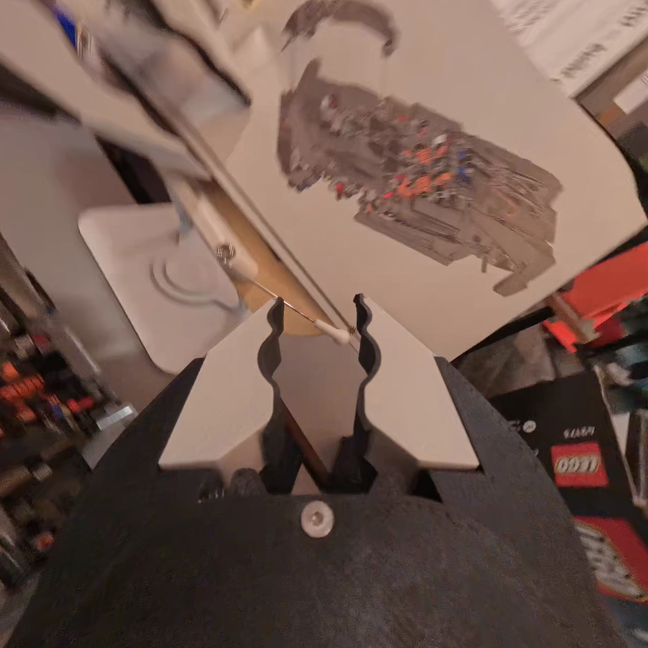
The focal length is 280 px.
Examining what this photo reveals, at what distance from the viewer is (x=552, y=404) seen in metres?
0.161

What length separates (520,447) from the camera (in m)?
0.066

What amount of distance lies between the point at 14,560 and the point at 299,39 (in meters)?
0.353

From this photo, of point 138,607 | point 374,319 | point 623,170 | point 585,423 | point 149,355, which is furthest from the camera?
point 149,355

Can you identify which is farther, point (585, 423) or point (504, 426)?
point (585, 423)

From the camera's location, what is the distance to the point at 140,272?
0.318 metres

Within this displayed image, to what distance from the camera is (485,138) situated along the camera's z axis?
0.174 m

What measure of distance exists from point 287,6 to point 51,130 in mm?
372

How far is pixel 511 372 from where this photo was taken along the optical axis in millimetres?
2056

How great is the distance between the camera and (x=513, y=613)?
40 millimetres

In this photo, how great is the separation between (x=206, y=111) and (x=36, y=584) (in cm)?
30.0

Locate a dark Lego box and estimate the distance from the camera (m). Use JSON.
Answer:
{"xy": [578, 462], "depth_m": 0.134}

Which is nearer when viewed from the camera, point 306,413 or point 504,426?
point 504,426

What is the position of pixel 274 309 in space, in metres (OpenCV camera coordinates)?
(-0.022, -0.006, 0.120)

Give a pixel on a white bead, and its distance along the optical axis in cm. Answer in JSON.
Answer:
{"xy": [335, 334], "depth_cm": 17.7}

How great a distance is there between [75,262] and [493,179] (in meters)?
0.385

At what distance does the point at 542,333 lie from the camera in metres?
2.680

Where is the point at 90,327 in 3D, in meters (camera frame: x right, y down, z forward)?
(-0.230, 0.004, 0.271)

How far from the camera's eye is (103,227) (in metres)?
0.321
